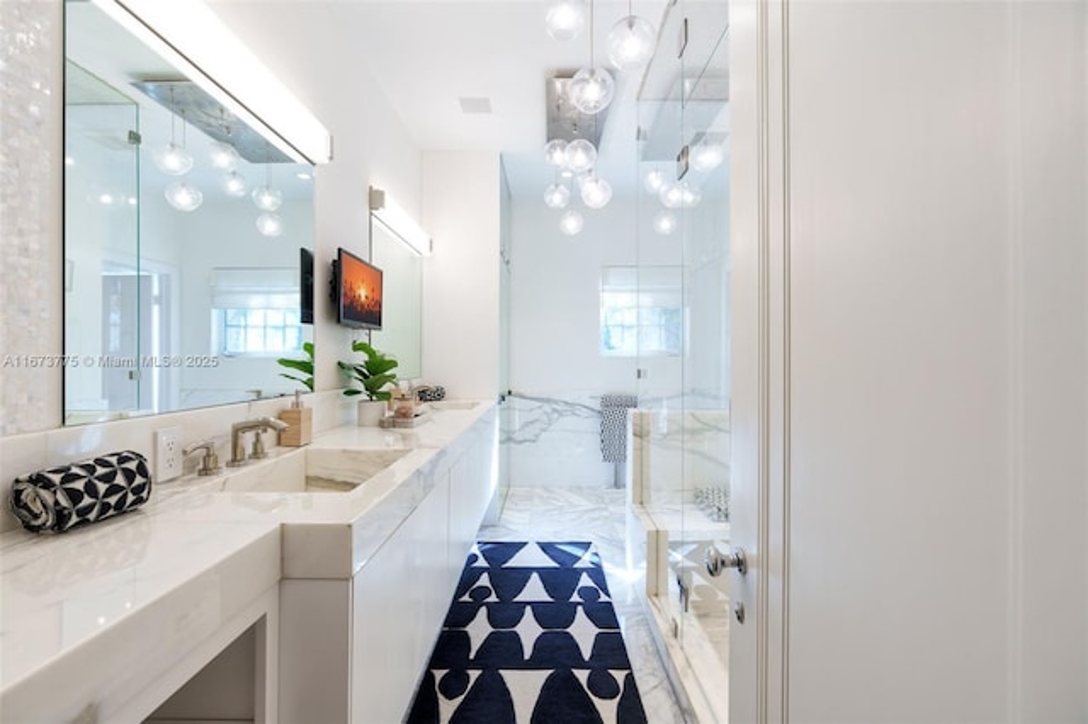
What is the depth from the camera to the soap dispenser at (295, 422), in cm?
170.3
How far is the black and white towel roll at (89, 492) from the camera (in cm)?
85.6
